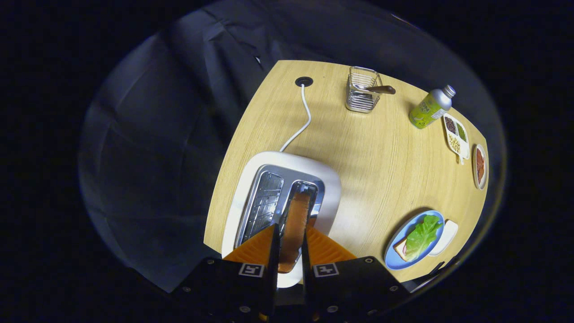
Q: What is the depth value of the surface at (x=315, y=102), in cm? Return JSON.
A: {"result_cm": 38.9}
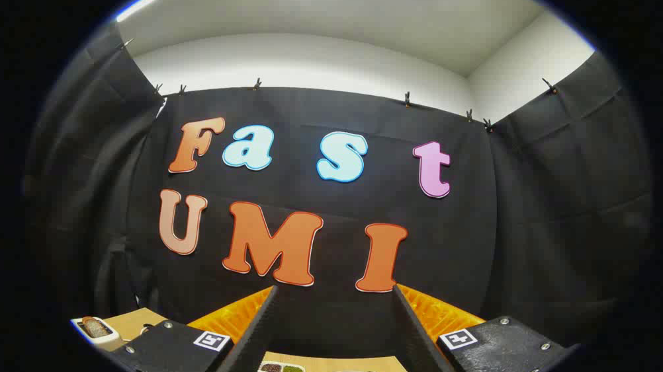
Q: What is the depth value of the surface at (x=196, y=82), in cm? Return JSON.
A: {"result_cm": 127.6}
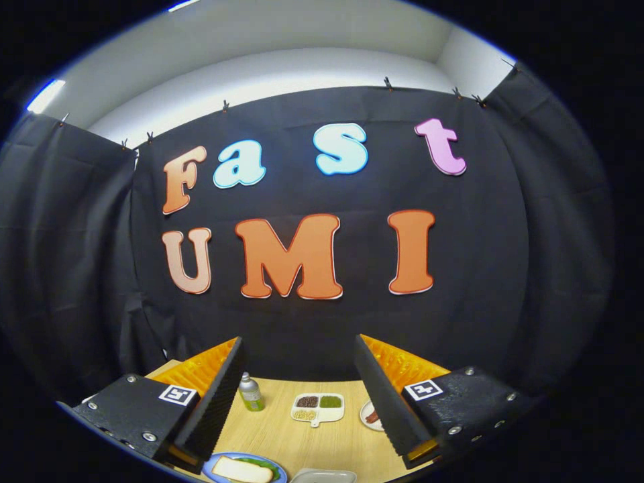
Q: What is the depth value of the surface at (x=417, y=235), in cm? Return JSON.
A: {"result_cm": 70.1}
